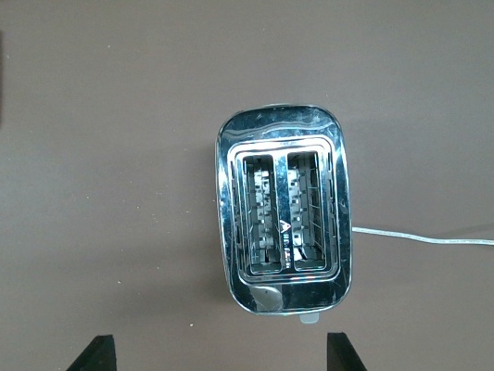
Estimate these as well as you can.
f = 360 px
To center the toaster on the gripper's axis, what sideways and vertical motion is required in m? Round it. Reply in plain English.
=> Shift 0.06 m right and 0.02 m up.
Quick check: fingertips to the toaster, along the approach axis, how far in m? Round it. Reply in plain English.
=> About 0.26 m, forward only.
